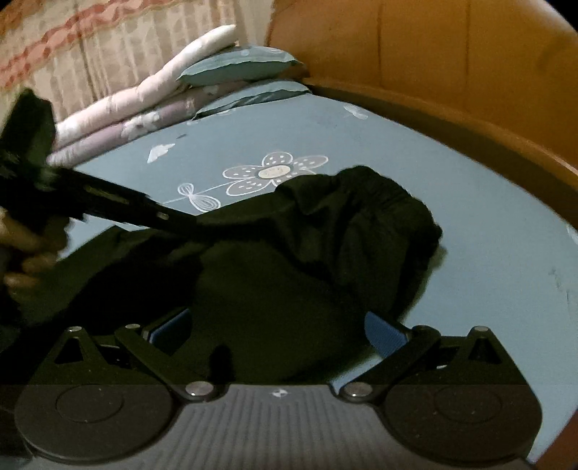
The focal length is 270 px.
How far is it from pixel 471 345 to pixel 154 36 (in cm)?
264.4

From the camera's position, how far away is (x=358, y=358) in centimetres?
14.8

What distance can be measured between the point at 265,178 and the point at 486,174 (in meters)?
0.336

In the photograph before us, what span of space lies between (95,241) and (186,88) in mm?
850

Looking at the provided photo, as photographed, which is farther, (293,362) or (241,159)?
(241,159)

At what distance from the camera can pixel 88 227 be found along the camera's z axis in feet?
1.203

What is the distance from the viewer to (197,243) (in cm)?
23.9

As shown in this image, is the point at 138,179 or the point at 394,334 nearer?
the point at 394,334

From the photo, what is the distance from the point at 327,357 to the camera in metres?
0.146

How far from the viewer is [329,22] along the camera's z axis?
610mm

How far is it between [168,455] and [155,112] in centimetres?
107.6

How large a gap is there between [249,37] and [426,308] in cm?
255.3

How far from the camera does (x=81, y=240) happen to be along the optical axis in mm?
337

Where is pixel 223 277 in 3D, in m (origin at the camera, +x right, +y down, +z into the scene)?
(-0.044, 0.021, 0.201)

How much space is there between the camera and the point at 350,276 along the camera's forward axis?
17.1cm

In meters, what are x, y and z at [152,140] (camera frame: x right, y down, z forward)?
(-0.414, -0.353, 0.747)

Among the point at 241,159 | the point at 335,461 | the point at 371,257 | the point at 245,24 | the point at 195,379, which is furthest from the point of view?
the point at 245,24

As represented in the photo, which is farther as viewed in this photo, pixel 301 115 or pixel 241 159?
pixel 301 115

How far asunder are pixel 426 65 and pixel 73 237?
70.2 cm

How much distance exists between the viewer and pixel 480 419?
0.124ft

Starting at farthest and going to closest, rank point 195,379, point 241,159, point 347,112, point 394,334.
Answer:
point 347,112 > point 241,159 > point 394,334 > point 195,379

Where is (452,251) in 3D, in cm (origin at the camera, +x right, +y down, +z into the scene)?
(15.8, 0.2, 21.1)

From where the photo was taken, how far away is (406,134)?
43.9 centimetres
